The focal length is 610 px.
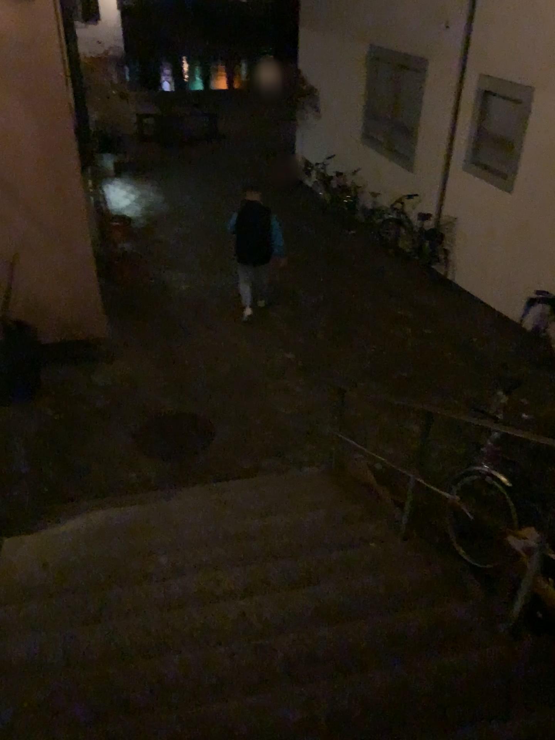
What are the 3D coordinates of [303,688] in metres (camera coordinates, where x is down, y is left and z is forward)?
(1.12, -0.09, 2.10)

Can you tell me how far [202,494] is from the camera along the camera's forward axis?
4.45m

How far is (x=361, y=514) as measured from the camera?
12.9ft

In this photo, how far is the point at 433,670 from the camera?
210 centimetres

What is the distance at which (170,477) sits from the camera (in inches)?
187

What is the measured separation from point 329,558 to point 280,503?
3.00ft

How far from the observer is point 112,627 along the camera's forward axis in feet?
8.53

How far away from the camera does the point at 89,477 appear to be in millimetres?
4738

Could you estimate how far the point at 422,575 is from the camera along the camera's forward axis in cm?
290

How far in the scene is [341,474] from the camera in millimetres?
4695

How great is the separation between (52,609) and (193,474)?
1.99 m

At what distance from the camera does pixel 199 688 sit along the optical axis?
7.06ft

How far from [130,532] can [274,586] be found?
1.26 m

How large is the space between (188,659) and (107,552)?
4.53 ft

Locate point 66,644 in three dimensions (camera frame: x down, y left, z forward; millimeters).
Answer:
(1168, 867, 2531)

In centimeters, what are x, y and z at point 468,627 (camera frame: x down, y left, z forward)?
(104, -75, 239)
